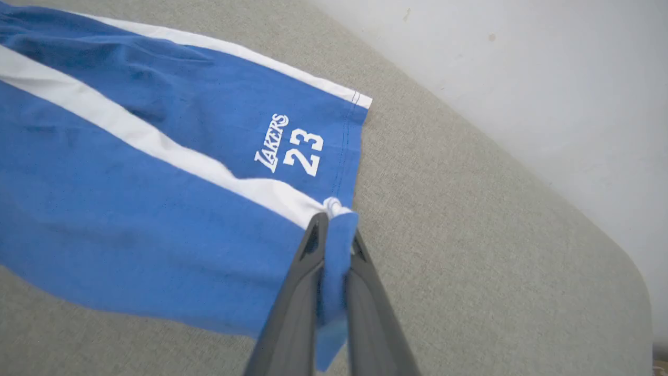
As seen in the photo, which lies farther from the camera: the point at (x=177, y=23) or the point at (x=598, y=36)?
The point at (x=598, y=36).

Along the viewing direction, how far away is the point at (x=200, y=58)? Measure in cm.
23.0 centimeters.

Based on this photo, what's the distance between the point at (x=618, y=197) and the point at (x=200, y=58)? Measure in cm.
64.6 centimeters.

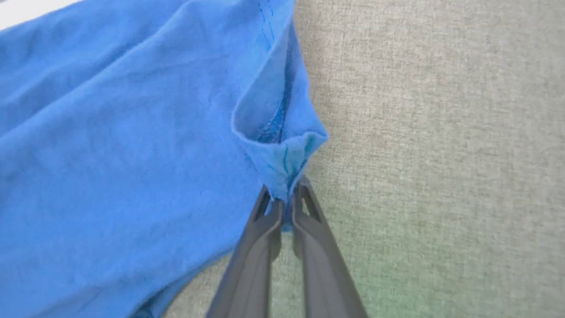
As seen in the photo, which lies farther from the camera: the point at (x=2, y=248) or the point at (x=326, y=234)?
The point at (x=2, y=248).

Along the viewing direction, how far away is the point at (x=220, y=13)? Measure in cm.
12.4 centimeters.

Based on this photo, what's the distance between the point at (x=454, y=243) and the point at (x=158, y=245)? Measure in cm.
11.6 centimeters.

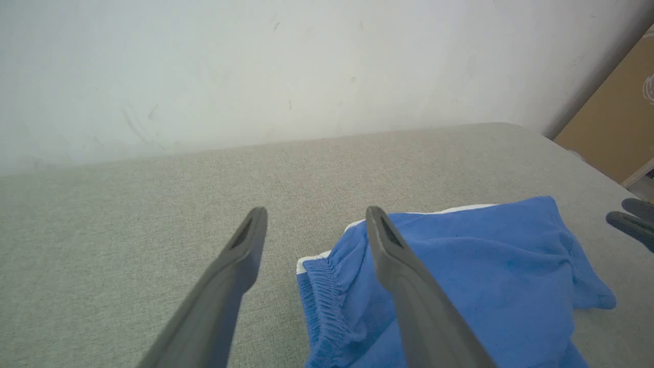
As seen in the photo, which lies farther from the camera: the point at (x=168, y=191) or the point at (x=340, y=108)?
The point at (x=340, y=108).

Along the viewing direction, how far away is the point at (x=150, y=315)? Measure in cm.
17.2 centimeters.

Based on this photo, what's the distance between the point at (x=150, y=315) and the point at (x=501, y=348)? Measure in cm.
23.8 centimeters.

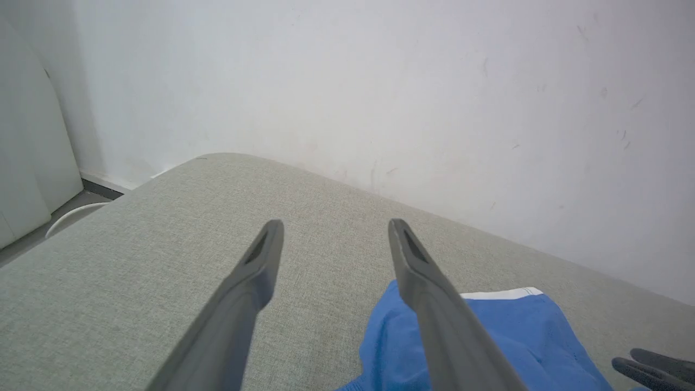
As seen in the photo, which lies farther from the camera: the point at (x=141, y=200) or the point at (x=511, y=143)?
The point at (x=511, y=143).

Along the viewing direction, how far away is the point at (x=526, y=138)? Measure in cm.
48.4 centimeters.

Based on this photo, what's the distance between the point at (x=511, y=143) and the point at (x=526, y=138)? Measure in cm.
2.7 centimeters.

